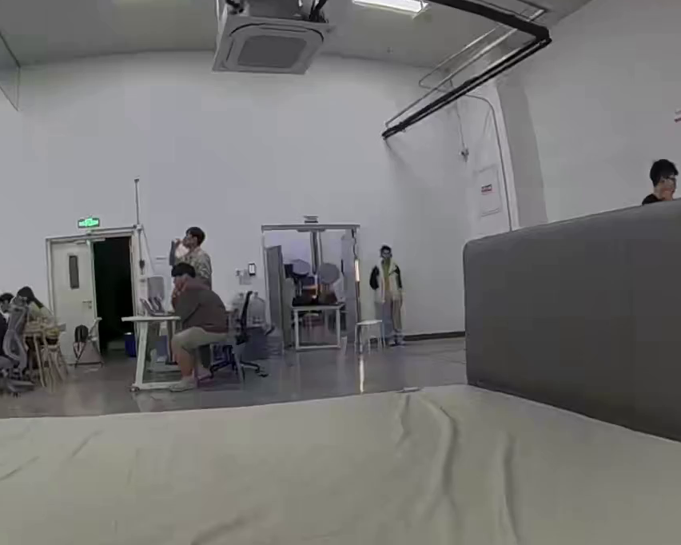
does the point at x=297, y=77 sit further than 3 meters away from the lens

Yep

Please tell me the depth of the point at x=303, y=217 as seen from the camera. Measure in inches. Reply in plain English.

Looking through the camera, the point at x=303, y=217 is about 301.3 inches away.

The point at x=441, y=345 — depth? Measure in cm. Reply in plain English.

Looking through the camera, the point at x=441, y=345 is about 751.7 centimeters away.

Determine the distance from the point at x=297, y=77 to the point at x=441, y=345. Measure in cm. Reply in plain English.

From the point at x=297, y=77 to the point at x=441, y=345 it is 520.2 centimeters.

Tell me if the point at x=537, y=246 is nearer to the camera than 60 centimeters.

Nope

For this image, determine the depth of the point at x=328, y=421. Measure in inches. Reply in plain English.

The z-distance from the camera to the point at x=328, y=421 is 45.7 inches.

